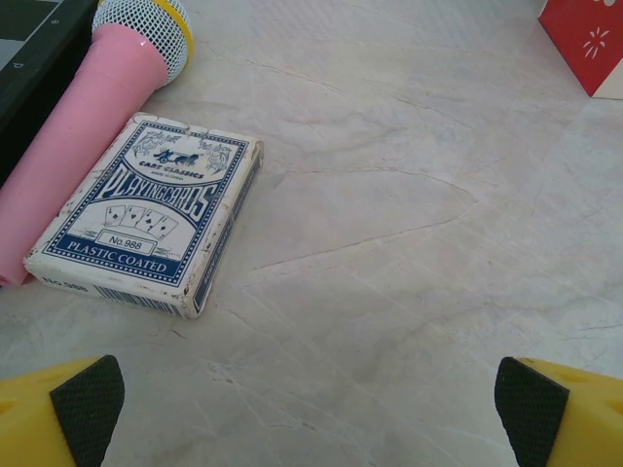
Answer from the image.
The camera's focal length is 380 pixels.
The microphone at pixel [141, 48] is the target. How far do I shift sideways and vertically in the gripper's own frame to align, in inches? 3.3 inches to the left, 2.9 inches up
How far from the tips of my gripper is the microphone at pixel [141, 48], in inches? 7.2 inches
